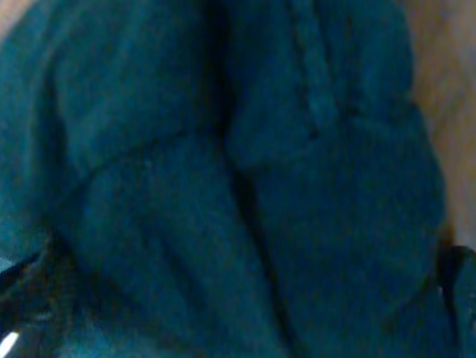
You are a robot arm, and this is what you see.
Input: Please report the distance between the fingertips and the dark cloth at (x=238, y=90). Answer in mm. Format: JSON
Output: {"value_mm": 45}
